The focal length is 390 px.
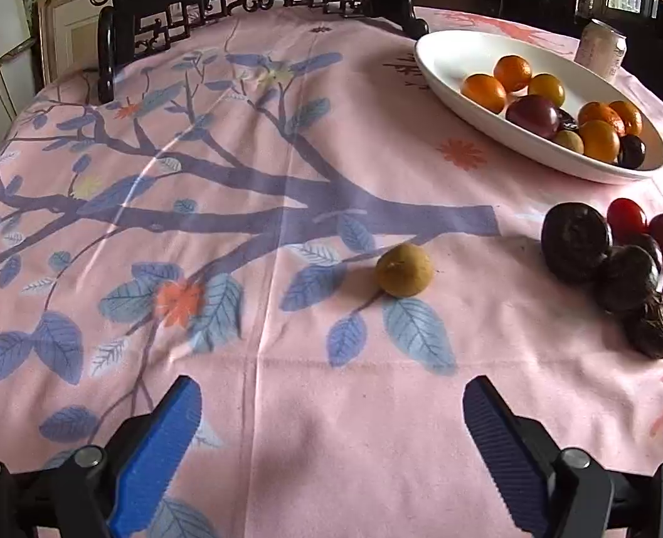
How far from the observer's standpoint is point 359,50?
1.174 ft

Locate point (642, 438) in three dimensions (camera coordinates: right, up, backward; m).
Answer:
(0.152, -0.082, -0.128)

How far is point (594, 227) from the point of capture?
17.3 centimetres

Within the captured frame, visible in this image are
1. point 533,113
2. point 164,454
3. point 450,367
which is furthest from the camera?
point 533,113

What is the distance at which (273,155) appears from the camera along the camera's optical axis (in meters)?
0.243

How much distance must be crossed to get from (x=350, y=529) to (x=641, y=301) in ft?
0.576

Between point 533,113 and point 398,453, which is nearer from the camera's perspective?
point 398,453

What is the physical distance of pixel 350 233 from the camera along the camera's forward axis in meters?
0.200

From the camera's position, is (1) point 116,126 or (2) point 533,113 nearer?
(2) point 533,113

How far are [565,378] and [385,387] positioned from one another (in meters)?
0.088

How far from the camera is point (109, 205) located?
0.709 feet

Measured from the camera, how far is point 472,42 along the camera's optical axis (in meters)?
0.349

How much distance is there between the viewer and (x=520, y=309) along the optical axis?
0.576 feet

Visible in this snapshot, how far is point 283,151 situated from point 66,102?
285 millimetres

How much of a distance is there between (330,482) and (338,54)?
1.177 feet

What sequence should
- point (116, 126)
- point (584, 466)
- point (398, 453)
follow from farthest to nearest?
point (116, 126), point (398, 453), point (584, 466)

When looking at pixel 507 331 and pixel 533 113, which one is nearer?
pixel 507 331

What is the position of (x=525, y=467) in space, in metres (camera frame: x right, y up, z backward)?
(0.044, -0.045, -0.071)

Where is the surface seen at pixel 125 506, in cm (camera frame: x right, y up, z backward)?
(-4.2, -4.8, -5.9)

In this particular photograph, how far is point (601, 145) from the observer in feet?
0.740

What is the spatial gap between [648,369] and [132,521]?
233 mm

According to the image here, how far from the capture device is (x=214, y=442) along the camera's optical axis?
132 millimetres

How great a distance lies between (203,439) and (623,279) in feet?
0.692
